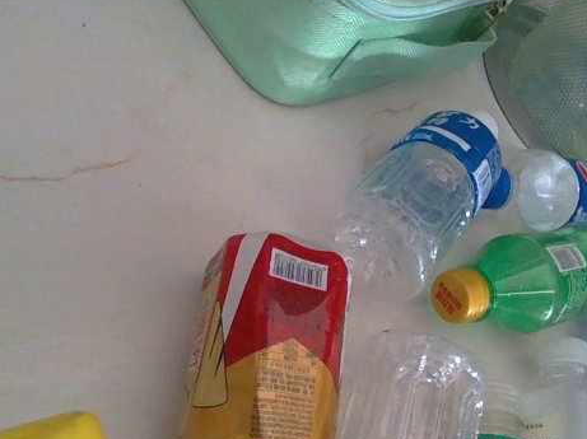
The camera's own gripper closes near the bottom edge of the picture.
In gripper-forward terms, how far away is the red-labelled bottle seen at 271,353 from the tips? Give it in m. Tell me briefly.
0.074 m forward.

In gripper-forward terms, how far away is the green bottle seen at 536,283 from the tips? Give it in m. Tell me briefly.
0.178 m forward.

Are you pointing at the red-labelled bottle seen at 271,353 closely enough that the miss is under 0.02 m? Write 1 for yes and 0 for no.
0

